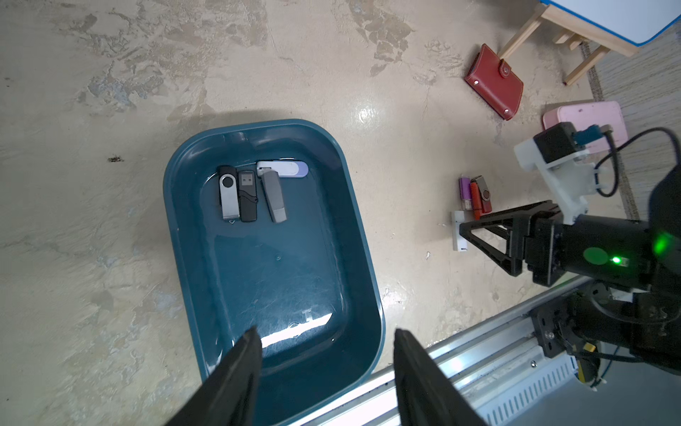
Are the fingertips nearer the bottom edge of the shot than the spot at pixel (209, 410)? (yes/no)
No
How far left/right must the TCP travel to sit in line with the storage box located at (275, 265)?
6 cm to the left
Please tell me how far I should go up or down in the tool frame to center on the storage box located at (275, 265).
9 cm down
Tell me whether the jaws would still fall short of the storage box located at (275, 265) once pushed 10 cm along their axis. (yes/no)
Yes
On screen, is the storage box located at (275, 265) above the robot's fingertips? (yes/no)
Yes
